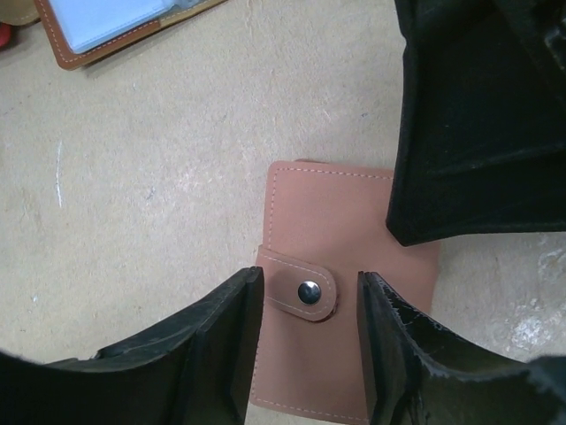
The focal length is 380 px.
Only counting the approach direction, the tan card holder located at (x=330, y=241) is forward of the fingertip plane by 1.5 centimeters.
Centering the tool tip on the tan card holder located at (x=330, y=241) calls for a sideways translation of 0.8 centimeters right.
